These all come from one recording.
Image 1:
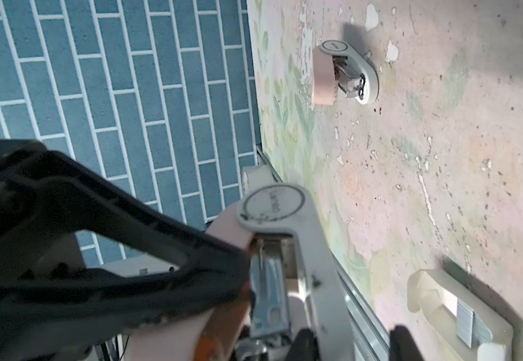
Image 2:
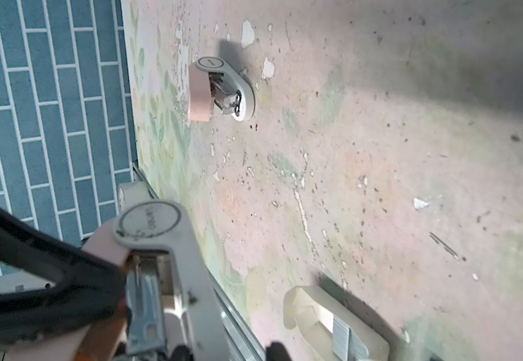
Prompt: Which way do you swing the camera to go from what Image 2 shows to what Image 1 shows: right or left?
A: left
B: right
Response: A

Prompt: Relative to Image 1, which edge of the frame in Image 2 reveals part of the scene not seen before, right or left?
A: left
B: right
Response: B

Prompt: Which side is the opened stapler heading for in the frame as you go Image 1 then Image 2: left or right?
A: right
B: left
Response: B

